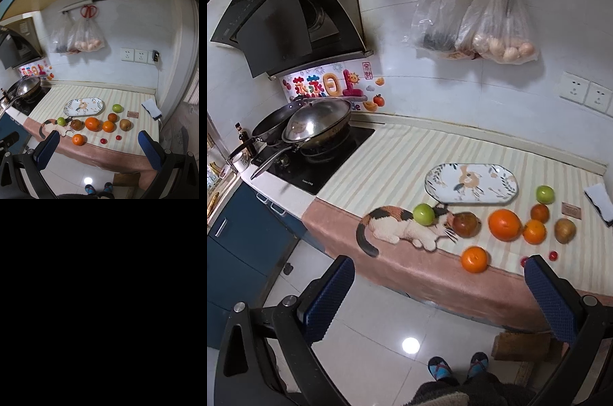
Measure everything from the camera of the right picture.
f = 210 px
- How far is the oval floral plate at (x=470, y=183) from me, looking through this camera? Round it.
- About 0.63 m
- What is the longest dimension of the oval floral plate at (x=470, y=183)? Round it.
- About 0.28 m
